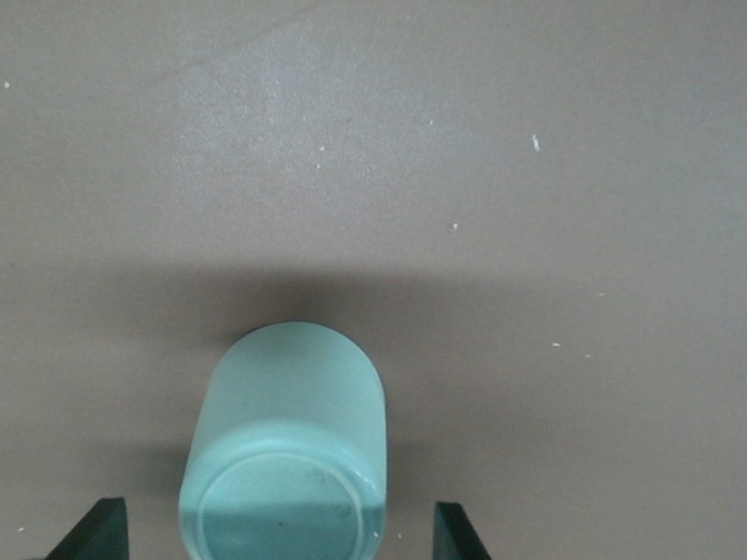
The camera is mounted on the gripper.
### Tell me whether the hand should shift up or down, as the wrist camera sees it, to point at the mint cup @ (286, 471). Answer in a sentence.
Pointing the TCP at the mint cup @ (286, 471) means moving it in the image up.

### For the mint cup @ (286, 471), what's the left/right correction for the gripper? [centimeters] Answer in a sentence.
Measured left/right from the fingertips, the mint cup @ (286, 471) sits 0.2 cm right.

